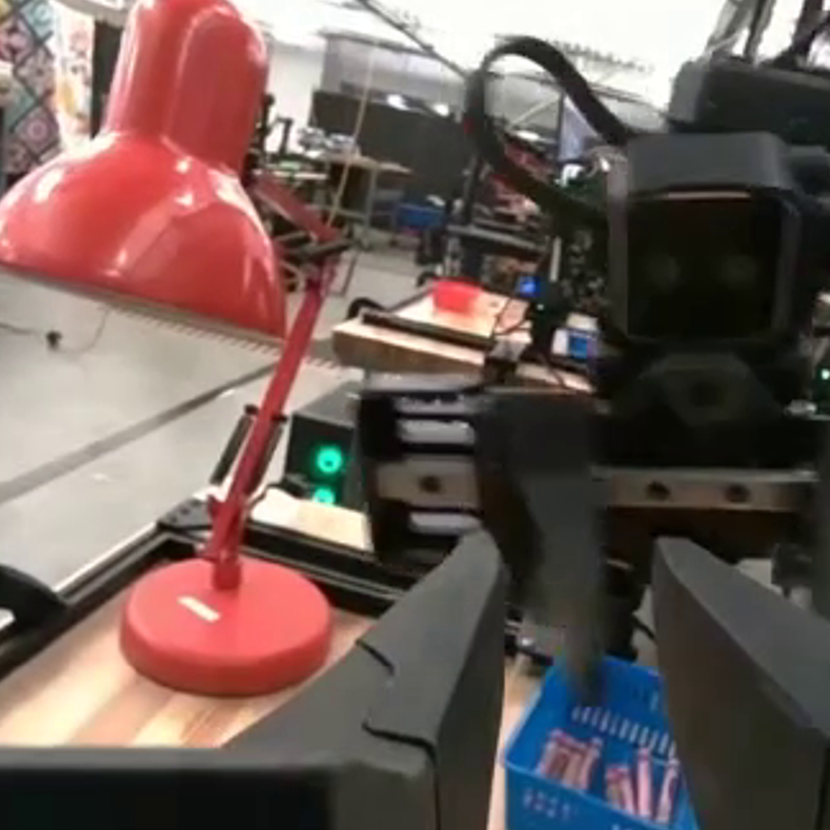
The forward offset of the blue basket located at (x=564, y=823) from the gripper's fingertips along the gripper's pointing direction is 0.259 m.
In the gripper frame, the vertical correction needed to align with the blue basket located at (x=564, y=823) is 0.300 m down.
